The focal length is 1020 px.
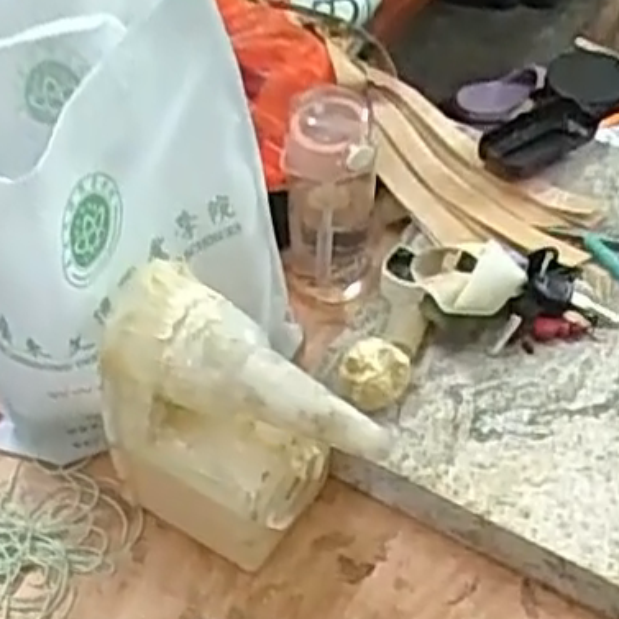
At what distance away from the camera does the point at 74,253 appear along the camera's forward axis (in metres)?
0.616

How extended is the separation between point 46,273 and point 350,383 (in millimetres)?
237

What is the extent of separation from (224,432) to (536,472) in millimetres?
229

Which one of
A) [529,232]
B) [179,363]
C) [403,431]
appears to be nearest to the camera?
[179,363]

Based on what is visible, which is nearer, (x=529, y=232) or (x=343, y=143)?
(x=343, y=143)

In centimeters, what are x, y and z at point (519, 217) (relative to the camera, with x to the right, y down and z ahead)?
(17.5, -7.4, 87.0)

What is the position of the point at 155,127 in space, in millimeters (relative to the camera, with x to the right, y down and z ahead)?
(-94, -109, 646)

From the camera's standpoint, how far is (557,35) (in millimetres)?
2404

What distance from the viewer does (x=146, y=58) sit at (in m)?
0.618

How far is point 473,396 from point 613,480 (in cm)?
11.9

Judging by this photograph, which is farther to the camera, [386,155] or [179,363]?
[386,155]

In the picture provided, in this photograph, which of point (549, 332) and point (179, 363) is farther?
point (549, 332)

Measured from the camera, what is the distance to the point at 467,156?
92.4cm

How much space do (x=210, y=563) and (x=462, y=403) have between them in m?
0.221

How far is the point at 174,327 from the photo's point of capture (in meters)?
0.621

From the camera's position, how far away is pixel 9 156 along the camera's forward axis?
724 mm

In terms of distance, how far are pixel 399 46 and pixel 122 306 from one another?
187.4 cm

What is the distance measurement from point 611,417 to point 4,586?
1.511 feet

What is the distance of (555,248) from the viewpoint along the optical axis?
2.691 feet

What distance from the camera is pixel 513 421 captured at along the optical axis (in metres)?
0.748

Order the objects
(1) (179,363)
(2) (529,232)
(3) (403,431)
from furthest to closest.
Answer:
1. (2) (529,232)
2. (3) (403,431)
3. (1) (179,363)

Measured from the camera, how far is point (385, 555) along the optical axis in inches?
28.95

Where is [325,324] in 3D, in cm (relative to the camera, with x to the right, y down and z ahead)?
(1.4, 1.4, 88.6)
